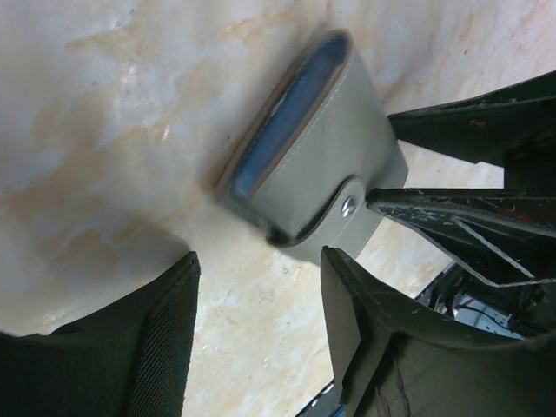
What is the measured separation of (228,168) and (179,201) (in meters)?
0.022

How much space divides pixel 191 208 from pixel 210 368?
0.329 ft

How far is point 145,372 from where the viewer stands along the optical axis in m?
0.077

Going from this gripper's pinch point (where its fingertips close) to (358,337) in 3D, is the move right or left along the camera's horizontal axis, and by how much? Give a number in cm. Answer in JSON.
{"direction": "right", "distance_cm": 2.6}

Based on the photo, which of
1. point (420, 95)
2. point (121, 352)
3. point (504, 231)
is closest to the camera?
point (121, 352)

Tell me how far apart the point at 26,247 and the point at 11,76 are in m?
0.046

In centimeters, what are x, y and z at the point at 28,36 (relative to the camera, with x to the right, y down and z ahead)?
(-5.7, -4.0, 8.3)

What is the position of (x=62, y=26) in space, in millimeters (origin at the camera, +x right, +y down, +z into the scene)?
(-52, -44, 87)

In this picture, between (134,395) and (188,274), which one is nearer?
(134,395)

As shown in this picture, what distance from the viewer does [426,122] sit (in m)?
0.184

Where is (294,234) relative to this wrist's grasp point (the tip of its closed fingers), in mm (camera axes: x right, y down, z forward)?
(12, -9, 7)

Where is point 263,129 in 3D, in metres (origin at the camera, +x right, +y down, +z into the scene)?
(-0.005, -0.029, 0.138)

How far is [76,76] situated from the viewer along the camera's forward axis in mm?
94

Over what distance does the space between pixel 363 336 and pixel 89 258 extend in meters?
0.087

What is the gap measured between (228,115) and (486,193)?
11.2 cm

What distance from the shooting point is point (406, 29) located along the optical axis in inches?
7.40

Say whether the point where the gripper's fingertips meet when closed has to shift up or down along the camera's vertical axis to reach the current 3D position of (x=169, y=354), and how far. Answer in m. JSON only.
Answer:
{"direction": "down", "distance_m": 0.019}

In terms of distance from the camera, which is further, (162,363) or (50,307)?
(50,307)

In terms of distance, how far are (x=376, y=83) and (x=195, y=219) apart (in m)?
0.115

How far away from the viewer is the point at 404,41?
191mm

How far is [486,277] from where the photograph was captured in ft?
0.631

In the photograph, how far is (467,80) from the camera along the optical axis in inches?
10.53

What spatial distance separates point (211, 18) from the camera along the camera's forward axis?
11.3 cm

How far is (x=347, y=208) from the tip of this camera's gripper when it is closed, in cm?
4.5

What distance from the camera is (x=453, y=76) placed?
248 mm

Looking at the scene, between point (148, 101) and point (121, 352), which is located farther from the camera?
point (148, 101)

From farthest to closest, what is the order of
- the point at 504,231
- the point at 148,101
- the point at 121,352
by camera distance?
1. the point at 504,231
2. the point at 148,101
3. the point at 121,352
